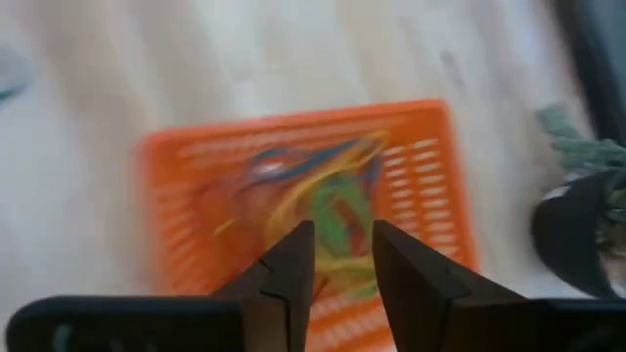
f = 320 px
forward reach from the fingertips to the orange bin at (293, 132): 5.8 centimetres
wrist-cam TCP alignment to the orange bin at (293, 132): 2.1 centimetres left; 2.2 centimetres up
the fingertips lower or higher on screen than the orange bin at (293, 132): lower
